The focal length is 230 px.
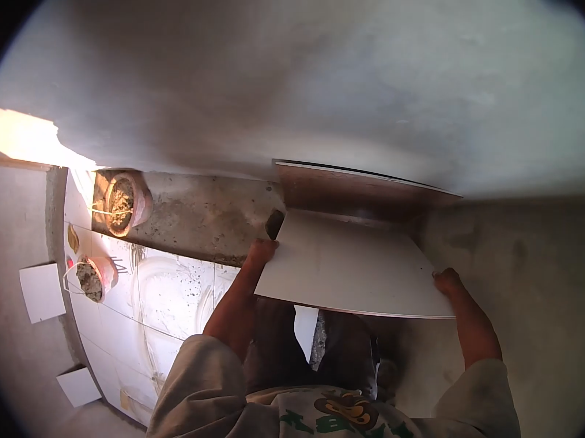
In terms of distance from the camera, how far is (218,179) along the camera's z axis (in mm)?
1019

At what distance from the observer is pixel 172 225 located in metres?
1.043

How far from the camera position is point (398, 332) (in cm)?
99.9

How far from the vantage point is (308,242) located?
62.7 centimetres

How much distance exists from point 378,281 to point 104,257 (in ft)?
4.818

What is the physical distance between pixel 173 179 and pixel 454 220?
50.54 inches

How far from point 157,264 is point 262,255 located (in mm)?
860

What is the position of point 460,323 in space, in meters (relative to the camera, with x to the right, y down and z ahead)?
(0.350, 0.221, 0.335)

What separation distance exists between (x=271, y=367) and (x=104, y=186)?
1.479m

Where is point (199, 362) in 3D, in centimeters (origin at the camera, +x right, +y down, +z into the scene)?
(-12.3, 18.2, 22.9)

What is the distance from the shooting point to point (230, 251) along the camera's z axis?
103.4cm

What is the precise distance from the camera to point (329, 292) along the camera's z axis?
43.6cm

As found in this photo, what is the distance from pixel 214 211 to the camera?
3.354 ft

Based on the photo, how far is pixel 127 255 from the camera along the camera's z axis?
1043mm

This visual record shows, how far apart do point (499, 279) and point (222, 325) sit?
70.2 centimetres

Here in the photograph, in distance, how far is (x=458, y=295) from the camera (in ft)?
1.322

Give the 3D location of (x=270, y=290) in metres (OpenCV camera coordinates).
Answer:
(-0.043, 0.137, 0.415)
